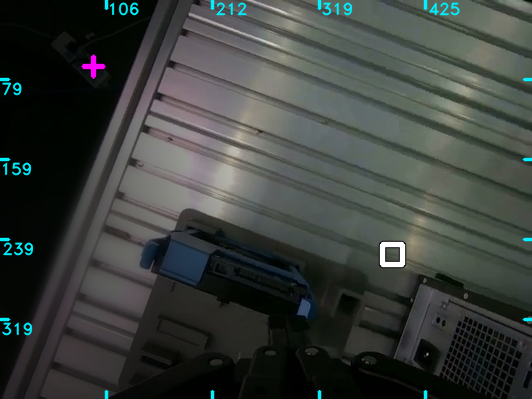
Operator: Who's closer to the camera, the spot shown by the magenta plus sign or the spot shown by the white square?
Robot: spot shown by the white square
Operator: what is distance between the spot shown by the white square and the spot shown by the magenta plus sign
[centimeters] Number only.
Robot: 126.1
